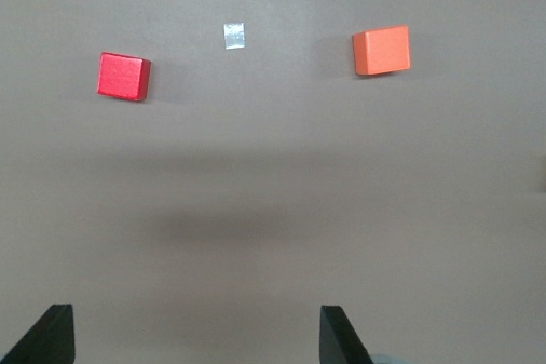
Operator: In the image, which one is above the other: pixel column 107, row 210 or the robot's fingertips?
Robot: pixel column 107, row 210
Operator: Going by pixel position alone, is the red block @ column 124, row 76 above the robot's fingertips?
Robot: yes
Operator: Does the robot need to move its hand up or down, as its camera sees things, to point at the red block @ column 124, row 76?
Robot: up
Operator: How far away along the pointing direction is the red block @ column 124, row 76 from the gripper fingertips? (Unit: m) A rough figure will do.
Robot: 0.34
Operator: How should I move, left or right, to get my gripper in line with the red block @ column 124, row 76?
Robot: left
